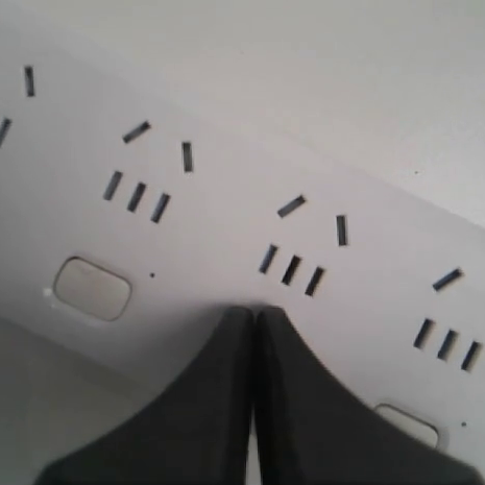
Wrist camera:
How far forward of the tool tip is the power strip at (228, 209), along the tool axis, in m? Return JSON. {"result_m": 0.021}
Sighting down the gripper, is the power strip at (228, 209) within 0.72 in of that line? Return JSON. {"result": false}
